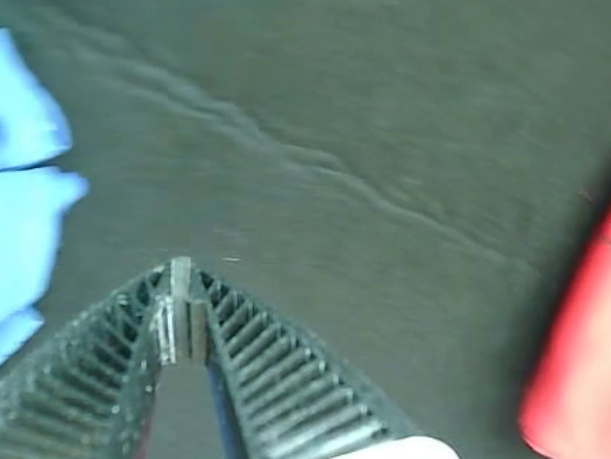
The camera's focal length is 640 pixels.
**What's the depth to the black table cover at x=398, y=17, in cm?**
22 centimeters

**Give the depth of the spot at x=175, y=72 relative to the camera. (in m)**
0.21 meters

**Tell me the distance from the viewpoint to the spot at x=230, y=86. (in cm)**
22 centimeters

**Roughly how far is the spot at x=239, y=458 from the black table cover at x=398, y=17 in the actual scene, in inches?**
7 inches

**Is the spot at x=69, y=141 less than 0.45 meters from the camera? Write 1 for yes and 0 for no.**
1

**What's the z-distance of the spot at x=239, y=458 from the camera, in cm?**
9 centimeters

